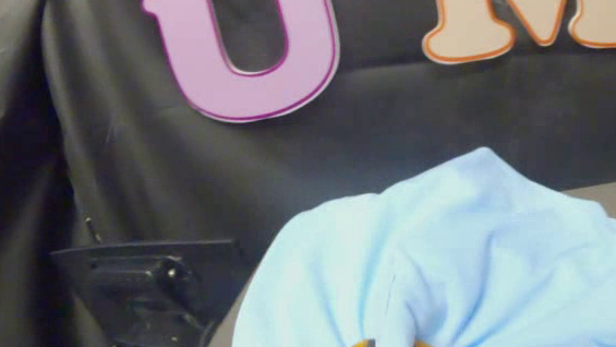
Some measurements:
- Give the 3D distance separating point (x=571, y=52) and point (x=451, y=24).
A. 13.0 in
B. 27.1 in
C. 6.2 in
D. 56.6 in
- C
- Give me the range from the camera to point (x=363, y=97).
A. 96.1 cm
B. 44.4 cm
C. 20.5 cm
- B
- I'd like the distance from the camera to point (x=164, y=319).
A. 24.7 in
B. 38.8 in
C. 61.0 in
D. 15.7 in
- D
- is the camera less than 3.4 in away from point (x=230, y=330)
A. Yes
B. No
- B
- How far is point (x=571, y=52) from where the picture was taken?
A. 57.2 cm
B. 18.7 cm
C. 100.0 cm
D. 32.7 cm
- D
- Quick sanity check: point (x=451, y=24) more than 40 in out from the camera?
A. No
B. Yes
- A
